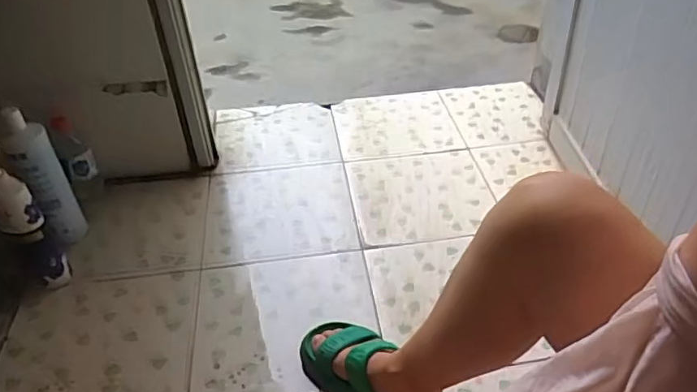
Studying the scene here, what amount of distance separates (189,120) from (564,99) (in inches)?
32.14

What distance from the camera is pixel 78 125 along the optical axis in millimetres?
1187

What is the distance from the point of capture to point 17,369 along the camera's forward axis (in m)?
0.905

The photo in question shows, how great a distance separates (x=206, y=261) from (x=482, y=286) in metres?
0.667

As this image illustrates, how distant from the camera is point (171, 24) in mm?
1129

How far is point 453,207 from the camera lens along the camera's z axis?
3.851 feet

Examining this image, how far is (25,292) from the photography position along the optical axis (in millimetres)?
1033

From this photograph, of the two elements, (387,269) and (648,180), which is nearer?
(648,180)

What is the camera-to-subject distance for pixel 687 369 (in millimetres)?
307

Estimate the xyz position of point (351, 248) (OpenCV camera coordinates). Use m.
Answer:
(0.008, 0.103, 1.077)

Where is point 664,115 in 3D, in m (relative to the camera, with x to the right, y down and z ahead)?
(0.461, -0.116, 0.792)

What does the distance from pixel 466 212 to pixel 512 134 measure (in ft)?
0.994

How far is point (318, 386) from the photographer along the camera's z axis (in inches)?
33.33

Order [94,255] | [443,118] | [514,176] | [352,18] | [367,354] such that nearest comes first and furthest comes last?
1. [367,354]
2. [94,255]
3. [514,176]
4. [443,118]
5. [352,18]

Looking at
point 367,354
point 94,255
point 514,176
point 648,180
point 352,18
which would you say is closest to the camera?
point 367,354

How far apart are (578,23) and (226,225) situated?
2.624ft

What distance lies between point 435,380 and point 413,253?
39.8cm

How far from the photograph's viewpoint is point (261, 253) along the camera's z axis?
1.077m

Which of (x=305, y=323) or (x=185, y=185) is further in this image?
(x=185, y=185)

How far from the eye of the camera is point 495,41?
239.7 cm

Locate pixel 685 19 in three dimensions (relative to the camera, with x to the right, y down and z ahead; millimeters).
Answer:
(492, -256, 799)

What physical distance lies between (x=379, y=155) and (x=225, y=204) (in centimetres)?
36.9

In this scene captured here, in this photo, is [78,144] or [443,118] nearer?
[78,144]
